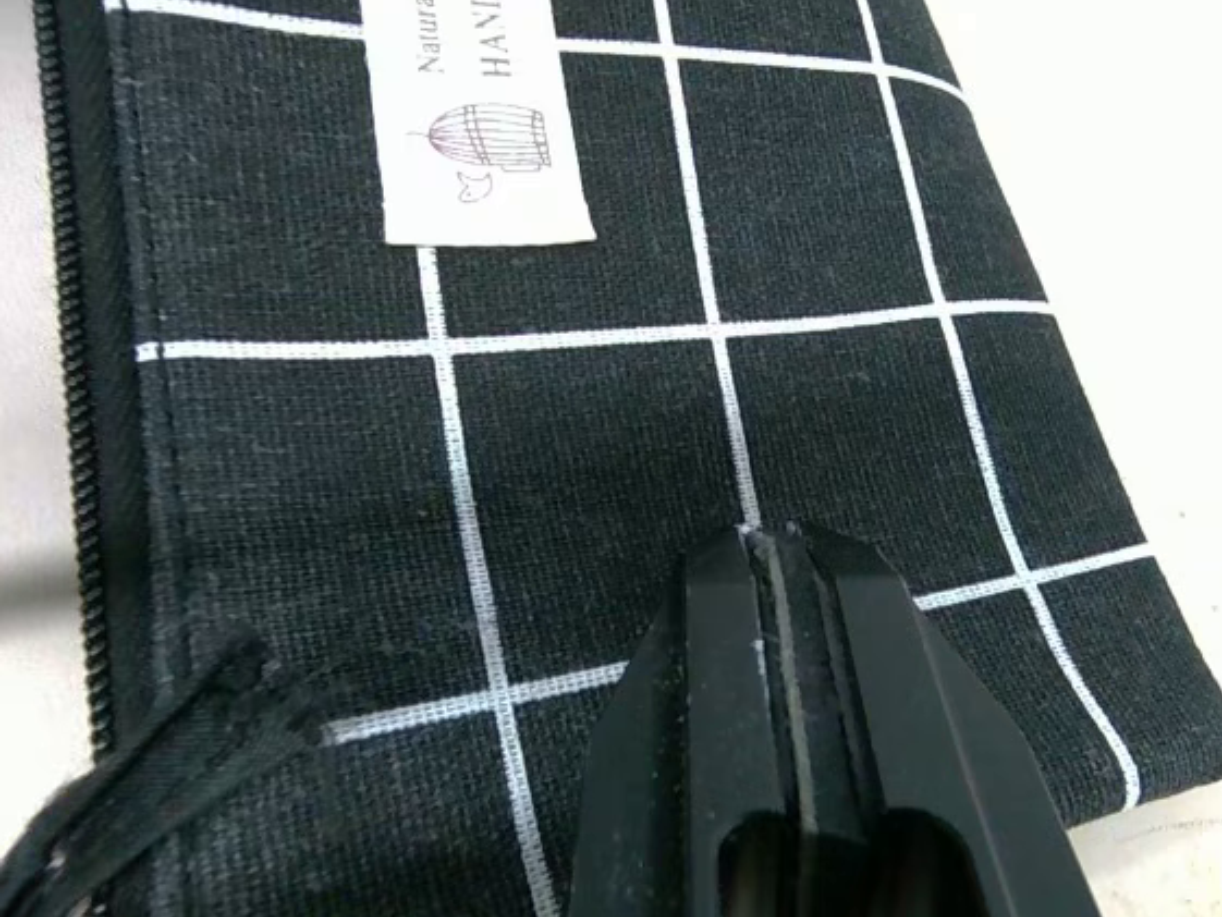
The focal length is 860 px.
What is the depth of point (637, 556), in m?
0.098
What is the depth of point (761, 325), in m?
0.114
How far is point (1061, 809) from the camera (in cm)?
10.2
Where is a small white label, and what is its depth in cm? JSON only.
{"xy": [471, 118], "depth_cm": 10.8}
